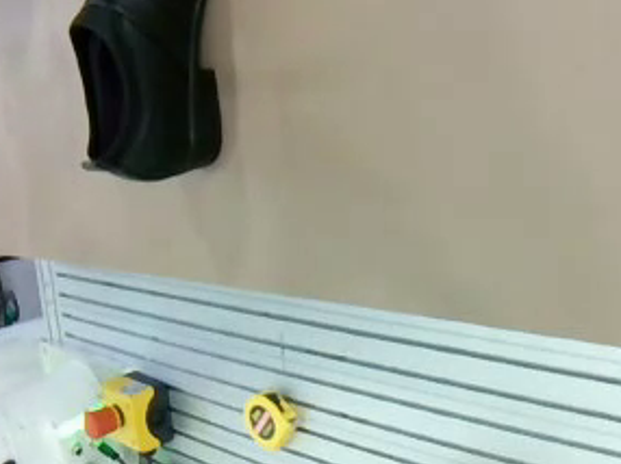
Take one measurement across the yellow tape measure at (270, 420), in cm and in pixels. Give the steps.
Real size ≈ 6.1 cm
Opposite edges: (270, 393), (270, 449)
Apparent size = 449 - 393 = 56 px
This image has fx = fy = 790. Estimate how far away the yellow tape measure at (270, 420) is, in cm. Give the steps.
Distance from the camera = focal length × real size / apparent size = 790 × 6.1 / 56 = 86.1 cm
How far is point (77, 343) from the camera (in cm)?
107.9
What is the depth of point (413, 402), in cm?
71.5
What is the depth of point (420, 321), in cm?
68.6
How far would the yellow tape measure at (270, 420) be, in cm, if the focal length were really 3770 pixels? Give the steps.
Distance from the camera = focal length × real size / apparent size = 3770 × 6.1 / 56 = 410.7 cm
